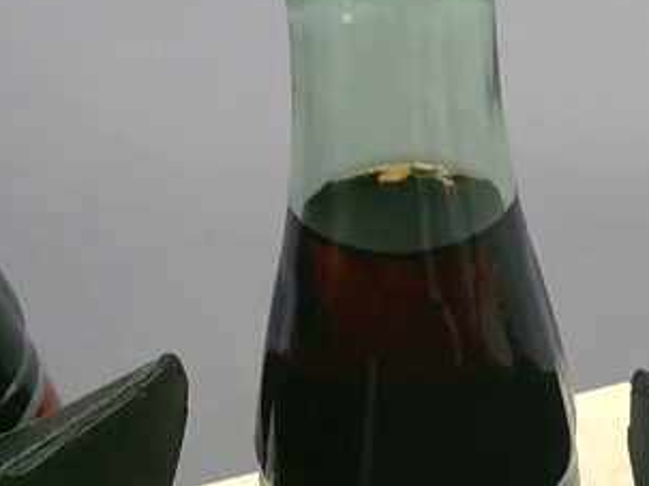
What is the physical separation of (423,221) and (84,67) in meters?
0.332

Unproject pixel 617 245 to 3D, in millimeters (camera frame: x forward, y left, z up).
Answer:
(446, -162, -1)

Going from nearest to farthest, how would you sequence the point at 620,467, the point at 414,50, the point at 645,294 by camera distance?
the point at 414,50 → the point at 620,467 → the point at 645,294

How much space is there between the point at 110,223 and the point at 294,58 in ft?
1.149

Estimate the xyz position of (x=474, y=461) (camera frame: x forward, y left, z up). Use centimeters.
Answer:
(11.6, -2.1, -3.1)

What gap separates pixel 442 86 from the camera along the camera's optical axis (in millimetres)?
103

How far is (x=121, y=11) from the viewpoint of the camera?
395mm

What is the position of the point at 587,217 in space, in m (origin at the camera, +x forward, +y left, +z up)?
(0.439, -0.142, 0.014)

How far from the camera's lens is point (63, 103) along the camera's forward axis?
415 millimetres

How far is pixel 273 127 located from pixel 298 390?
0.306m

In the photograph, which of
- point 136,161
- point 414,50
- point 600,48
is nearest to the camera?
point 414,50

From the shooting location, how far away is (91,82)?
0.410m

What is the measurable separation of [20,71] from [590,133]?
273mm

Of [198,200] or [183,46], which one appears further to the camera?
[198,200]

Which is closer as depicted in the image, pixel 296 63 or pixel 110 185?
pixel 296 63

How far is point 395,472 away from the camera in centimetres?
11.7

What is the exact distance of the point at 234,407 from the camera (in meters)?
0.505

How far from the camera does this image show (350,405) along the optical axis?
0.117m

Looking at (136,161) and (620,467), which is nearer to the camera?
(620,467)

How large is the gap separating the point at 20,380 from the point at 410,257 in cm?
6.2

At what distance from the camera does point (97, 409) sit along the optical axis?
0.122 meters

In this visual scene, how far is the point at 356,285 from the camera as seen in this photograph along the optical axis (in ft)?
0.369

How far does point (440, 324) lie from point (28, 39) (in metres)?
0.341
